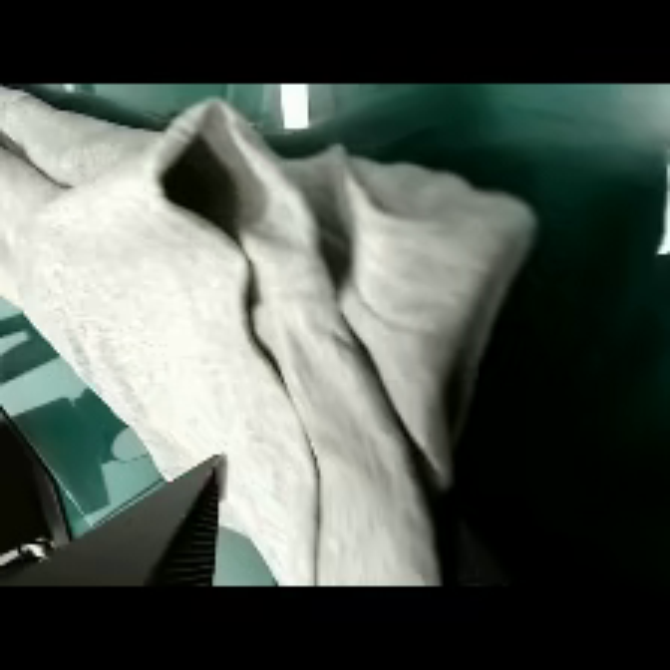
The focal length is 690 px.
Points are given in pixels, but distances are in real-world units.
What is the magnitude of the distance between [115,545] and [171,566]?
15 millimetres

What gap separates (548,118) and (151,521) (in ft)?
0.362

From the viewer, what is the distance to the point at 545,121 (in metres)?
0.137

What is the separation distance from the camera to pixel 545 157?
138mm

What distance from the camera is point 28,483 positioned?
717mm

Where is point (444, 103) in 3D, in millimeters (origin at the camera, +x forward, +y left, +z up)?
(152, -34, 60)

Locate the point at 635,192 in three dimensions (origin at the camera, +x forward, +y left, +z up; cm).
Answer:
(12.9, -6.4, 3.4)

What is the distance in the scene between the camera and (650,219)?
128mm

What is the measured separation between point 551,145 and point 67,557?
4.70 inches

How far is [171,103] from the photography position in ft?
0.782

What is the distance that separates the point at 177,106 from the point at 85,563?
175 mm

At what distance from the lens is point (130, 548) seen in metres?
0.117

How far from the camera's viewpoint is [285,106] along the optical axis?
0.191 m

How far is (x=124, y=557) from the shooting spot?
11.3cm

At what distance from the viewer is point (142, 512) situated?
0.132 m

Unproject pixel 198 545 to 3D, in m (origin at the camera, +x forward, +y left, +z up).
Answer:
(0.145, 0.019, -0.037)
